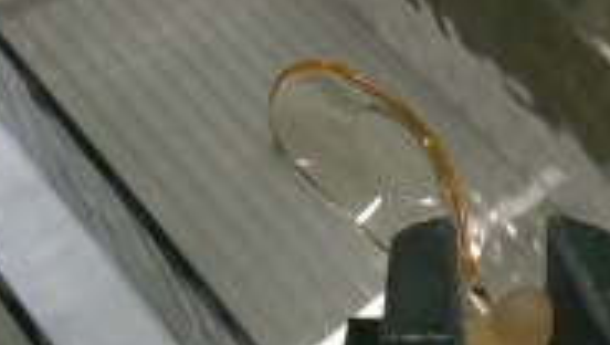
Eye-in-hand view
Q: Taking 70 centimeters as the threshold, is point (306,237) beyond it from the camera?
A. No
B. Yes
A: A
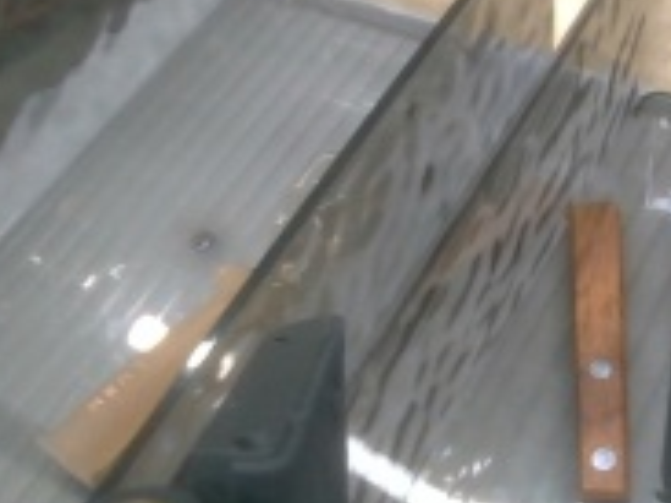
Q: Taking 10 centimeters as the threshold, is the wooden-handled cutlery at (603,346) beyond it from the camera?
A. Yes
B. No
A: A
